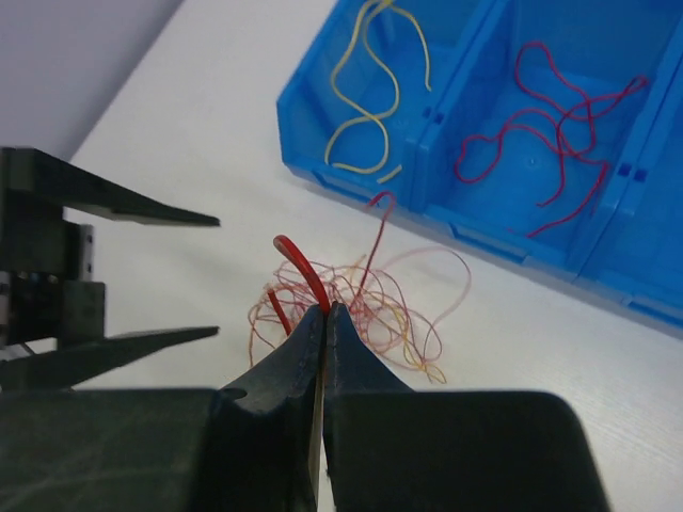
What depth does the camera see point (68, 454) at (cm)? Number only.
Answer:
3.1
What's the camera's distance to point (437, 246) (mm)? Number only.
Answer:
434
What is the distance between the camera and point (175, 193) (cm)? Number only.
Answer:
55.2
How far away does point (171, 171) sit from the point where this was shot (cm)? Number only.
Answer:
56.6
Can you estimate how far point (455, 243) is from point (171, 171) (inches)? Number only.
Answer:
15.2
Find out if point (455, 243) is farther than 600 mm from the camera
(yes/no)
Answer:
no
